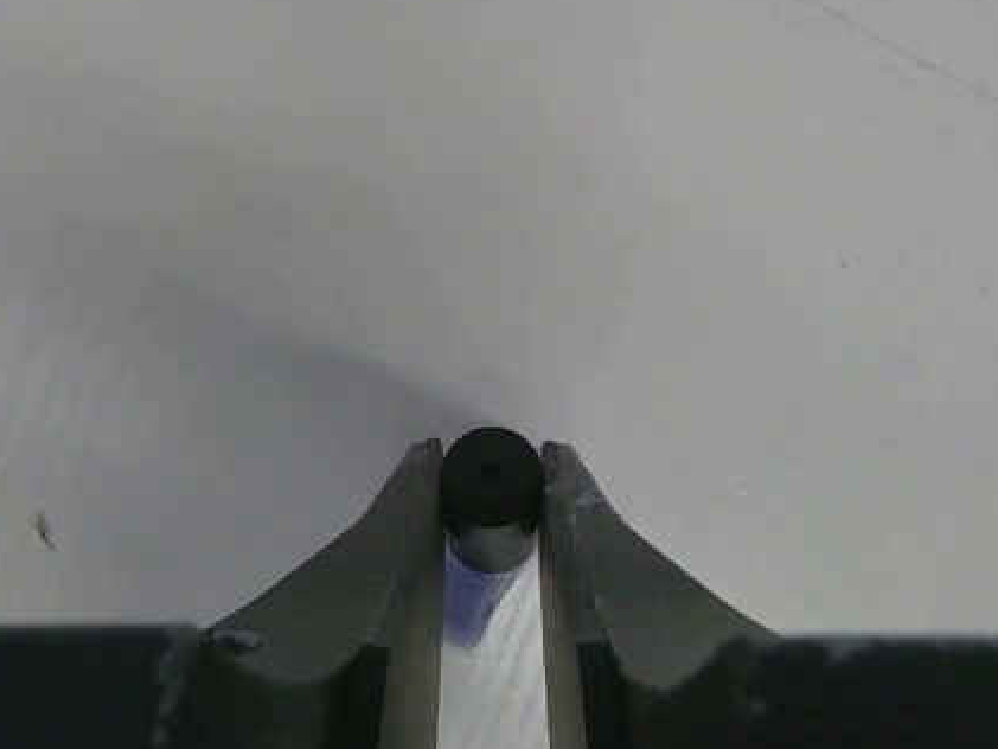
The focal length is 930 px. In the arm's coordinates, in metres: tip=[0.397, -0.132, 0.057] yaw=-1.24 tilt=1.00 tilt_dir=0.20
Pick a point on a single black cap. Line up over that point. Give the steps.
Single black cap: pixel (494, 482)
Spot straight below the gripper: (495, 465)
Offset right in the picture ≈ -0.004 m
Offset up in the picture ≈ -0.002 m
Picture right, in the arm's axes = (cos(yaw), sin(yaw)) = (cos(-1.24), sin(-1.24)) = (0.325, -0.946)
Picture up, in the arm's axes = (-sin(yaw), cos(yaw)) = (0.946, 0.325)
Move = offset right × picture right + offset up × picture up = -0.004 × (0.325, -0.946) + (-0.002) × (0.946, 0.325) = (-0.003, 0.003) m
Goal = tip + move = (0.397, -0.132) + (-0.003, 0.003) = (0.394, -0.129) m
Distance to move = √((-0.003)² + 0.003²) = 0.004 m
Already lined up (within 0.02 m)? 0.004 < 0.02, so yes
